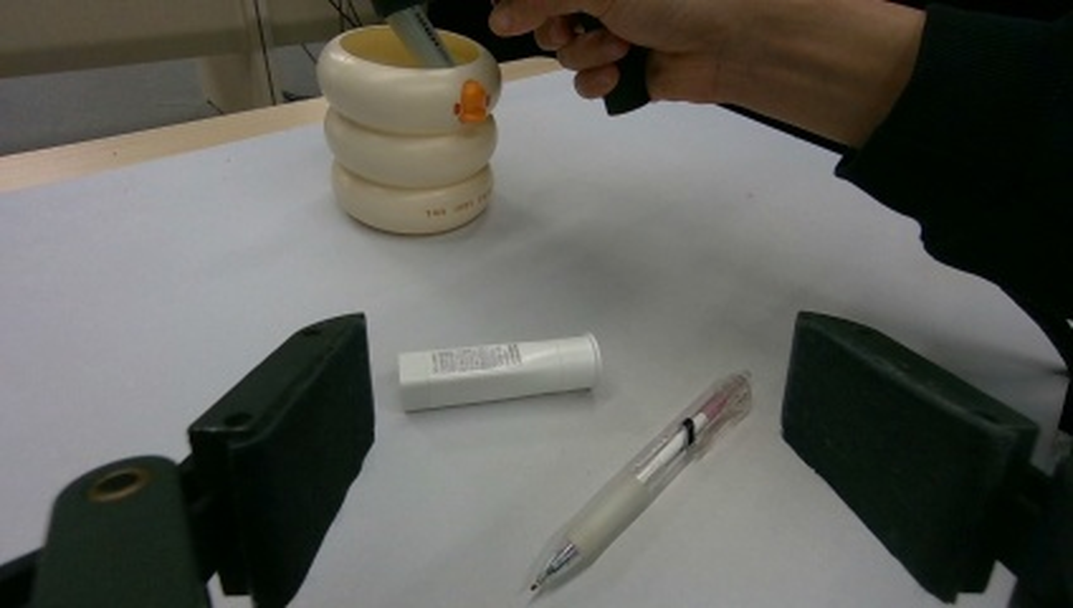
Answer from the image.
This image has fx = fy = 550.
Before I do anything, I need to know how wide the small white tube is. Give it in centimeters. Just the number. -> 2.3
Tell me the distance from the viewpoint to the small white tube. Give it in centimeters. Just the number. -> 23.6
how long the small white tube is, in centimeters? Just the number. -> 8.7
